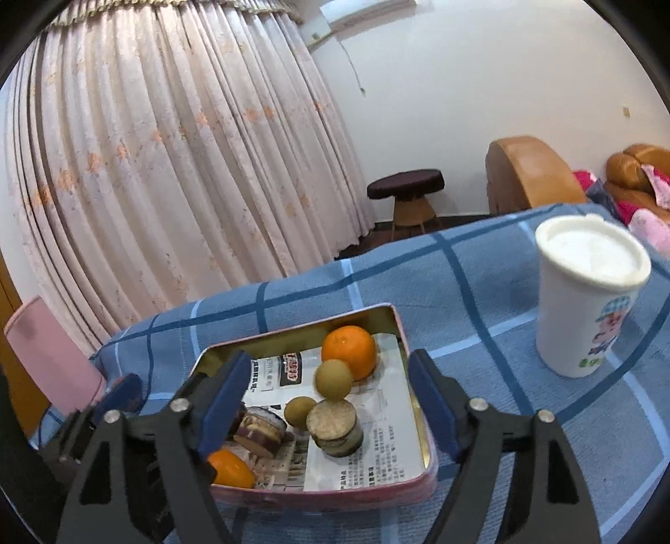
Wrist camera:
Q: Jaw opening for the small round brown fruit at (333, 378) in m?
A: approximately 0.025 m
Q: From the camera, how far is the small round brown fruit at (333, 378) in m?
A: approximately 0.159 m
